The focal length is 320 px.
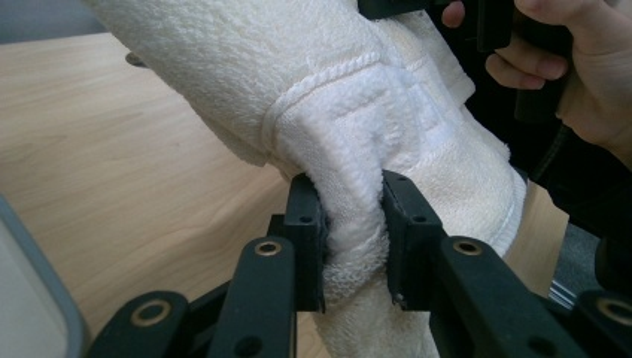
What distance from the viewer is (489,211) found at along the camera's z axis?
13.1 centimetres

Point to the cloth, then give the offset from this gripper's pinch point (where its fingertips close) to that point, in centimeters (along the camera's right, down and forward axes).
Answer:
(358, 149), offset (0.3, -1.6, -2.1)

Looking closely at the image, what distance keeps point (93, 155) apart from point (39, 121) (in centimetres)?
7.1

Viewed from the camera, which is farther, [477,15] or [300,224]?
[477,15]

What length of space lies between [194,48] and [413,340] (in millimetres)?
99

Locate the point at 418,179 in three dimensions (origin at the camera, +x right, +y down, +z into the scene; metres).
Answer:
(0.037, 0.000, 0.117)

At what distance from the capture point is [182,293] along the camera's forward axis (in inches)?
8.69

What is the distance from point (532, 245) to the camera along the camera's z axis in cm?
32.7

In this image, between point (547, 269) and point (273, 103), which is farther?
point (547, 269)

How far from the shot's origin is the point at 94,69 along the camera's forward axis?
1.236 ft

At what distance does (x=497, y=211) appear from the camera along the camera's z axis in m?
0.14

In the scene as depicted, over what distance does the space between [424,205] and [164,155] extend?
28.3 cm

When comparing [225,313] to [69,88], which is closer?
[225,313]

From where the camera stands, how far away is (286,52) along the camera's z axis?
88 millimetres

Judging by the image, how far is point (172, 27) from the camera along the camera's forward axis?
0.08 meters

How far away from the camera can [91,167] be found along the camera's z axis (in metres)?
0.28

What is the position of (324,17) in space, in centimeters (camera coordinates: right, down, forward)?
(0.2, -4.9, 9.7)

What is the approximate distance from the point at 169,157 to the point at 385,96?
0.846ft
